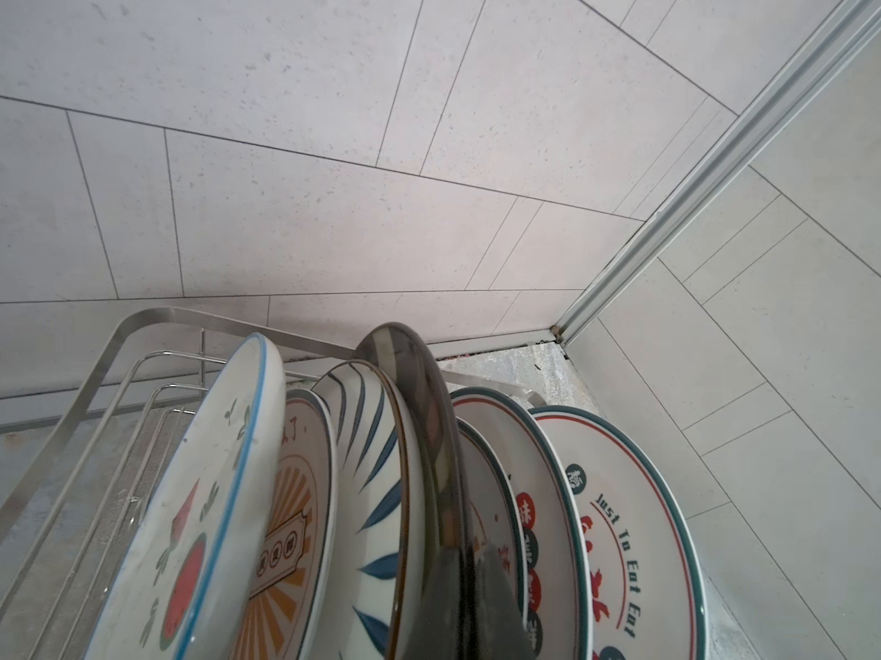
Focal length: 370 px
- Which is closer to the hand's fingertips, the white plate seen at 559,583 or the rack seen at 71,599?
- The white plate, it's closer.
